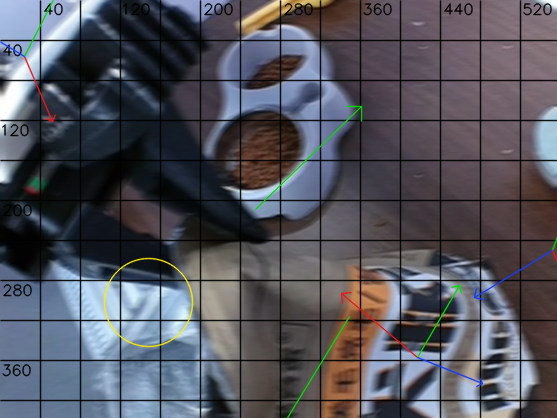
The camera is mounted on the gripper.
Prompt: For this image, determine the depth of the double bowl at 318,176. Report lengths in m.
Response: 0.452 m

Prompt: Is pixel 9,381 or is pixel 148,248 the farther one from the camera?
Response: Pixel 9,381

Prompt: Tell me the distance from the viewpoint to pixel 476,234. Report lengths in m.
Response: 0.390 m

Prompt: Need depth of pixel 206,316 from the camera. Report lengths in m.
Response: 0.113 m

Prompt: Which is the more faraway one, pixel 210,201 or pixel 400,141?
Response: Pixel 400,141

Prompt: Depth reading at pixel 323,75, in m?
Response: 0.523 m

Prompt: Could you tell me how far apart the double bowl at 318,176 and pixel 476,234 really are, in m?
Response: 0.186 m

